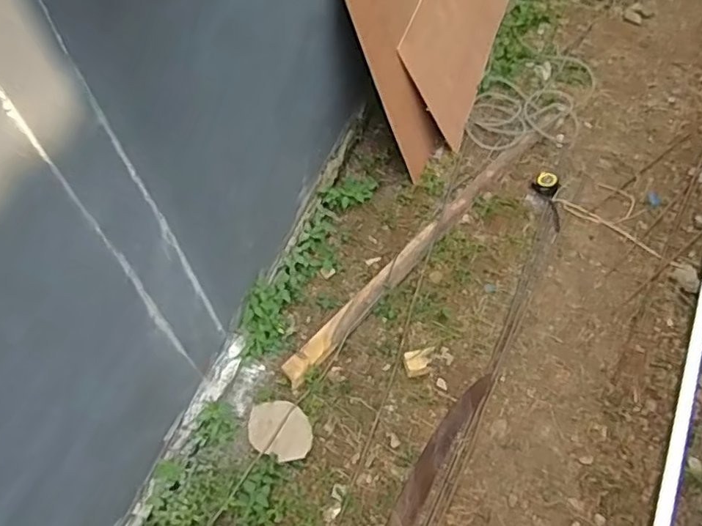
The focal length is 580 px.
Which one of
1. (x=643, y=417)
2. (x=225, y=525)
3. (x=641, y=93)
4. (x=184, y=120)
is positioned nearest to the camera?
(x=184, y=120)

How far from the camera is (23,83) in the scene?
2.147ft

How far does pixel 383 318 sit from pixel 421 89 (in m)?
0.70

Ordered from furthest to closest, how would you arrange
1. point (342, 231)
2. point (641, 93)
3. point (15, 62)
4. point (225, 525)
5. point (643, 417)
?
point (641, 93) → point (342, 231) → point (643, 417) → point (225, 525) → point (15, 62)

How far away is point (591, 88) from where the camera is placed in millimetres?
1986

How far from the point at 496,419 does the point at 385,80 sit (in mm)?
944

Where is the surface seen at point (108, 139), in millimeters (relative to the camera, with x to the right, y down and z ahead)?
(-330, -169, 809)

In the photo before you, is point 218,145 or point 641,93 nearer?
point 218,145

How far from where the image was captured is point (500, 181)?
5.837 feet

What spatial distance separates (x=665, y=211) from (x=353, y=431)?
1.14 m

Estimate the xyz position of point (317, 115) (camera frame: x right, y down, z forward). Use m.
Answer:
(-0.084, -0.379, 1.493)

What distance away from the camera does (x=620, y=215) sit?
170.8 cm

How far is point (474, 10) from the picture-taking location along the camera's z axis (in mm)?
1952

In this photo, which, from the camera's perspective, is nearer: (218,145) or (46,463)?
(46,463)

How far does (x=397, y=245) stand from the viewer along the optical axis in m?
1.67

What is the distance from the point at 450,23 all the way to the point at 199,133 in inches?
43.00

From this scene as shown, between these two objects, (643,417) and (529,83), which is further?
(529,83)

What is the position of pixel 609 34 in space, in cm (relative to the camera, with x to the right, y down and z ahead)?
(96.3, -85.5, 211.6)

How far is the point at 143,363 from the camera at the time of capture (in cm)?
106.4

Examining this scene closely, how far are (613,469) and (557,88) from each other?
4.234 ft

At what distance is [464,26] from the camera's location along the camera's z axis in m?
1.89

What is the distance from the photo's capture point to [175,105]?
39.36 inches

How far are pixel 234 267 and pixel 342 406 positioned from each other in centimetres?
42.1
